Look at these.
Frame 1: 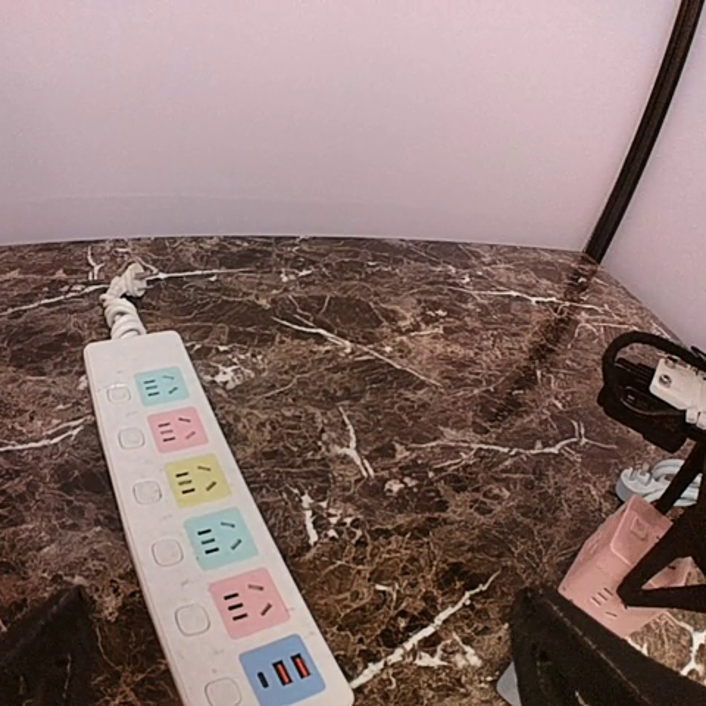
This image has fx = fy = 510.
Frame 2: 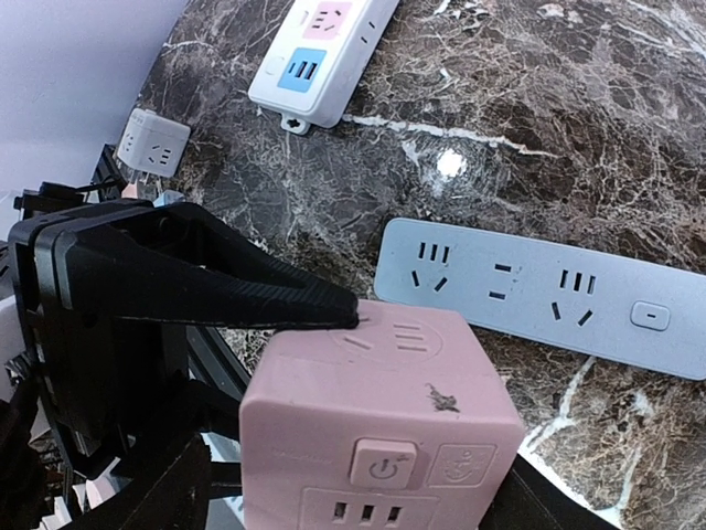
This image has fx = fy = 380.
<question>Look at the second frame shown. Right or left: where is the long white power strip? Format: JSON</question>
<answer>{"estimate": "right"}</answer>
